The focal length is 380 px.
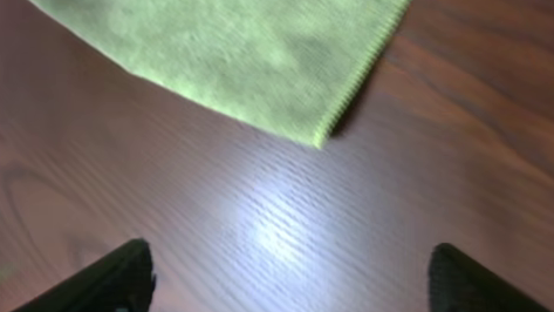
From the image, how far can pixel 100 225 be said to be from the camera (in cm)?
30.8

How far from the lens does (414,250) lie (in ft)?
0.65

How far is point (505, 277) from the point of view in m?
0.18

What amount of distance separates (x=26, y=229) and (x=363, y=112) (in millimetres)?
329

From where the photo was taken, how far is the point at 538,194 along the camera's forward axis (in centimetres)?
16.8

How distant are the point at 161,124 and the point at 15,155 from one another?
0.18 meters

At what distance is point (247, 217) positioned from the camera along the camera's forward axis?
0.793 feet

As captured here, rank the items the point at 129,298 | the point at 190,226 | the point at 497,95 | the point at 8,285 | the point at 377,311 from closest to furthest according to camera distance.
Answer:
the point at 129,298
the point at 497,95
the point at 377,311
the point at 190,226
the point at 8,285

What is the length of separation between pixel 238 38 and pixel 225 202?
10.3 centimetres

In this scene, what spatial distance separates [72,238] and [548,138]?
343 millimetres

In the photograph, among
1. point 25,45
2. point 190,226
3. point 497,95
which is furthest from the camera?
point 25,45

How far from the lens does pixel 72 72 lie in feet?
1.00

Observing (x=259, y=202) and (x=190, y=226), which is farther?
(x=190, y=226)

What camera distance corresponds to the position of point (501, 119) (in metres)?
0.17

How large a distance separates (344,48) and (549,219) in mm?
124

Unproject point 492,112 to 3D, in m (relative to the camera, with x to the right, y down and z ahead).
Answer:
(0.100, -0.020, 0.172)

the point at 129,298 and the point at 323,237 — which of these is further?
the point at 323,237

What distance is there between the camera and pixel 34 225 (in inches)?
13.79

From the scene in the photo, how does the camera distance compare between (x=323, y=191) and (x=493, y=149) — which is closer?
(x=493, y=149)

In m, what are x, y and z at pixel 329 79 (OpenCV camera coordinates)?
(0.027, -0.040, 0.195)

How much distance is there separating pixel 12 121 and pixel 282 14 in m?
0.29

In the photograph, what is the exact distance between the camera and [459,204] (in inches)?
7.23

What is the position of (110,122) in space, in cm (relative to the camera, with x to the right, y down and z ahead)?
(-12.6, -2.6, 29.1)
